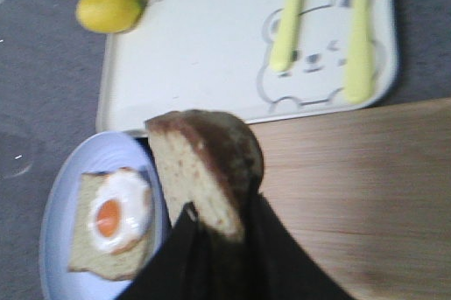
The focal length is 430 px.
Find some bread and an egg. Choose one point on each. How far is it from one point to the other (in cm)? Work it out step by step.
Bread: pixel (207, 151), depth ≈ 10.2 cm
Egg: pixel (119, 219), depth ≈ 40.2 cm
Offset in the image plane ≈ 12.9 cm
Depth offset = 40.2 - 10.2 = 30.0 cm
Total distance = √(offset in the image plane² + depth offset²) = √(12.9² + 30.0²) = 32.7 cm
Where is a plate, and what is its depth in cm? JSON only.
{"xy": [76, 296], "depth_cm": 48.3}
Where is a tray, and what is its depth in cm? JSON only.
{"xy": [197, 51], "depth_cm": 45.2}
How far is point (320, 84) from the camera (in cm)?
33.7
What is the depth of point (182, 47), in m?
0.472
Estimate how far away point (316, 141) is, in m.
0.313
